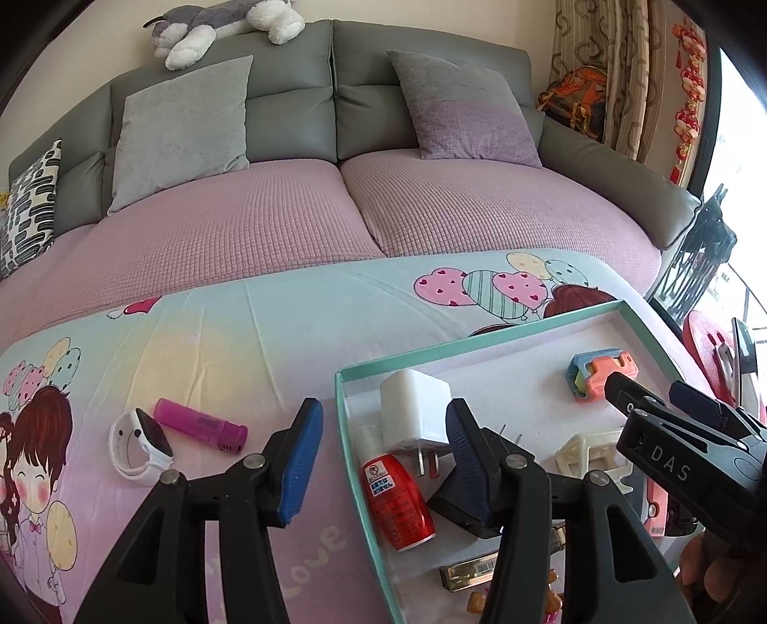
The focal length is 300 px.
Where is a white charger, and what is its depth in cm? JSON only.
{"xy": [415, 413], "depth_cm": 15.8}
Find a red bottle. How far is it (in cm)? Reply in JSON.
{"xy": [398, 504], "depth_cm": 13.1}
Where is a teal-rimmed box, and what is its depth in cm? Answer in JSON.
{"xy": [342, 413], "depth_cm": 16.0}
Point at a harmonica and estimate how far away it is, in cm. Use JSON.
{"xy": [472, 571], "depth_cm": 10.2}
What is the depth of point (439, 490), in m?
0.128
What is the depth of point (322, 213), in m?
0.411
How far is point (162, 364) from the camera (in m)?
0.198
